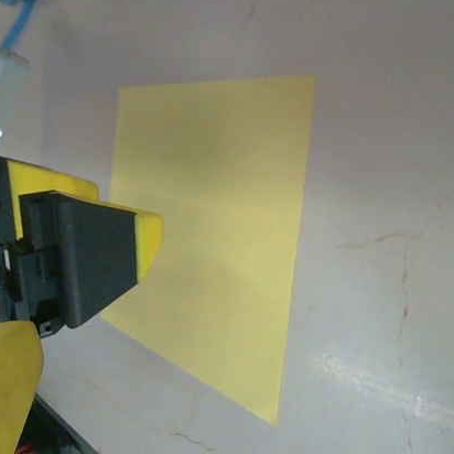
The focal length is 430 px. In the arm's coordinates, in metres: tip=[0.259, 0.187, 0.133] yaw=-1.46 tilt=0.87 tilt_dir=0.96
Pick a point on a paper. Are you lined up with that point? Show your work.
Paper: at (209, 155)
Where the gripper would land if lowered straight down: (443, 283)
Offset right in the picture ≈ -0.145 m
Offset up in the picture ≈ 0.067 m
Picture right, in the arm's axes = (cos(yaw), sin(yaw)) = (cos(-1.46), sin(-1.46)) = (0.111, -0.994)
Picture up, in the arm's axes = (-sin(yaw), cos(yaw)) = (0.994, 0.111)
Move = offset right × picture right + offset up × picture up = -0.145 × (0.111, -0.994) + 0.067 × (0.994, 0.111) = (0.051, 0.152) m
New position = tip + move = (0.259, 0.187) + (0.051, 0.152) = (0.310, 0.339) m
Distance to move = √(0.051² + 0.152²) = 0.160 m
Lined up (within 0.02 m)? 0.160 ≥ 0.02, so no
